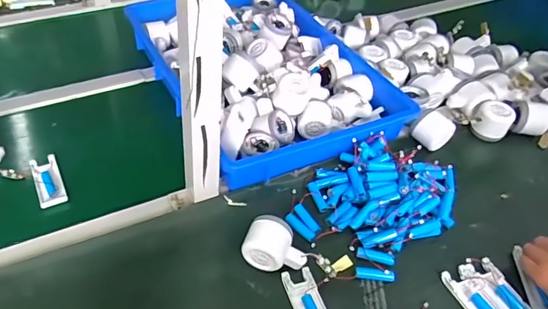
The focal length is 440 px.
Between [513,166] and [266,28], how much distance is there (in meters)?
0.520

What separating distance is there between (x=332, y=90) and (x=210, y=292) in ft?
1.511

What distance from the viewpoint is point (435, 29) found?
1.085 m

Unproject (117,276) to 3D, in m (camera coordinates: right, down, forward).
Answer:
(-0.205, 0.159, 0.551)

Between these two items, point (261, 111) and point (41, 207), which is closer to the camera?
point (41, 207)

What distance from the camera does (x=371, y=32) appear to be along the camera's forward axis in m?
1.041

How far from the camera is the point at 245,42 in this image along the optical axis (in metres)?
0.918

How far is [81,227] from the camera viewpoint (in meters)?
0.591

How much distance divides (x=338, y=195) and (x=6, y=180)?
53.6 cm

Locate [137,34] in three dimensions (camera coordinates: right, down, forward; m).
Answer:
(-0.293, -0.256, 0.920)

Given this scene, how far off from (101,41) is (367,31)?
0.719 meters

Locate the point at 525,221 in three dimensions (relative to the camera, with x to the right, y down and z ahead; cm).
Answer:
(38.1, 10.2, 71.1)

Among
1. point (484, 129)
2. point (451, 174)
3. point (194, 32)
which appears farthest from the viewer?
point (484, 129)

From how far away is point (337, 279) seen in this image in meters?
0.598

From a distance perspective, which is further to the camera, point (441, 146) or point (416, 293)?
point (441, 146)

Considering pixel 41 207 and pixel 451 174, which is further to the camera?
pixel 451 174

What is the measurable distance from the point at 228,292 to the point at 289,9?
0.659 metres

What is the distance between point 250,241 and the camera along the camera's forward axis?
1.902 feet

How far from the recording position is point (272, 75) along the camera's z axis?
778 mm

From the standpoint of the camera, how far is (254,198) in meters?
0.681

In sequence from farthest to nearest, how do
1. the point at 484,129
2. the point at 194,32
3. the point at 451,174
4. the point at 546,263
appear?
the point at 484,129
the point at 451,174
the point at 546,263
the point at 194,32

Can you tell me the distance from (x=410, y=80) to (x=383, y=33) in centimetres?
20.0

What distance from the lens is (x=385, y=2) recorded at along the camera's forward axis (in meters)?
1.801
